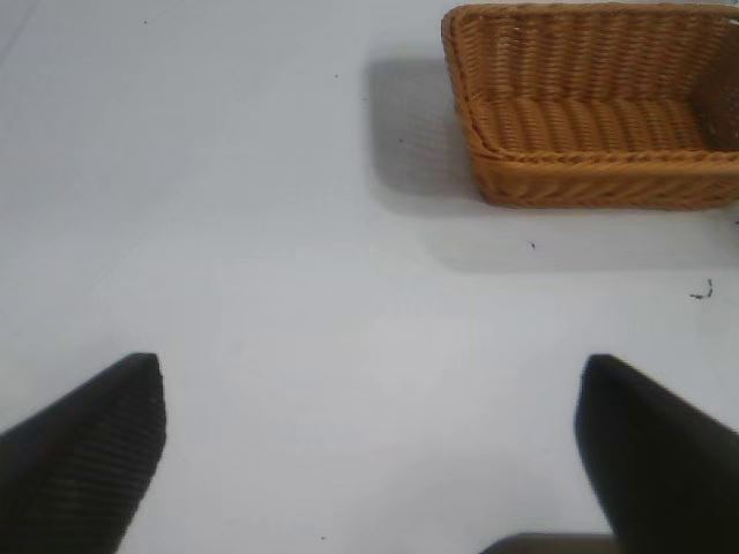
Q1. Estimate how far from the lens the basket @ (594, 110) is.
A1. 50.2 cm or so.

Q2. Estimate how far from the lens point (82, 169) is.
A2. 43.1 cm or so.

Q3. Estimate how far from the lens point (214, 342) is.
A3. 35.9 cm or so.

